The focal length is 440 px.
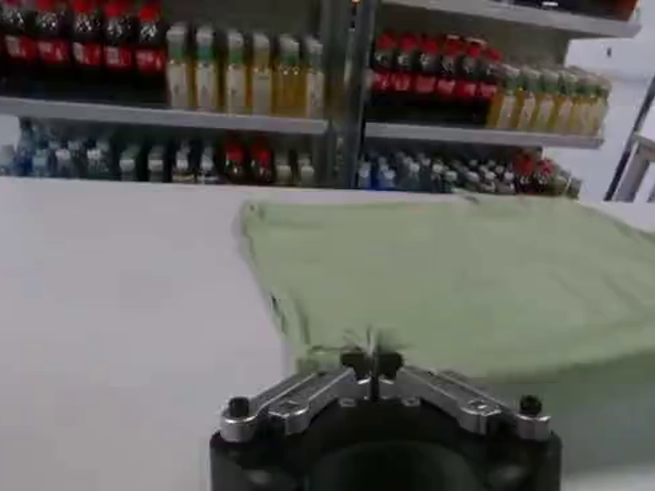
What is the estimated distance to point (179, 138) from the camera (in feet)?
4.680

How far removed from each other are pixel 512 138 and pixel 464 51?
318mm

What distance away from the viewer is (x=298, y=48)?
121.5 cm

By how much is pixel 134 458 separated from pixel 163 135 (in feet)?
4.356

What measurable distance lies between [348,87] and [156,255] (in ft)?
2.889

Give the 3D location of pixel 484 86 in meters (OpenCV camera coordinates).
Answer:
(0.486, -0.492, 1.343)

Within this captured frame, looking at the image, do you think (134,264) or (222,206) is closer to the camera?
(134,264)

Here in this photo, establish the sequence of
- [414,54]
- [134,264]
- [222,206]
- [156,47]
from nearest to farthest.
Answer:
[134,264]
[222,206]
[156,47]
[414,54]

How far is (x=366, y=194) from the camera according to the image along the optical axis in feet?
2.066

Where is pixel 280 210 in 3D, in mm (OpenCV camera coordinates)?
(-54, -41, 515)

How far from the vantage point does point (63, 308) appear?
1.117ft

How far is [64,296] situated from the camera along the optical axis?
13.92 inches

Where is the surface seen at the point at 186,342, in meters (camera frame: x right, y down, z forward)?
(-0.102, 0.070, 0.322)

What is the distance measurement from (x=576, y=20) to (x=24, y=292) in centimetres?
152.8

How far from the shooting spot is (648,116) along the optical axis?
217.2 cm

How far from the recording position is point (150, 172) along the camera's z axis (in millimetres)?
1245

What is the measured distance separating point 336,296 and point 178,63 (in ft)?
3.272

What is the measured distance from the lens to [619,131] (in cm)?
217.5

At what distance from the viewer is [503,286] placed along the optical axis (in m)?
0.434

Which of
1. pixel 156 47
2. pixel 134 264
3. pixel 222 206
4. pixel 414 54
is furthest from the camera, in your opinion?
pixel 414 54

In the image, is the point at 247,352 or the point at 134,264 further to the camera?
the point at 134,264

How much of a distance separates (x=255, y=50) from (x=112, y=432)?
1.120 metres
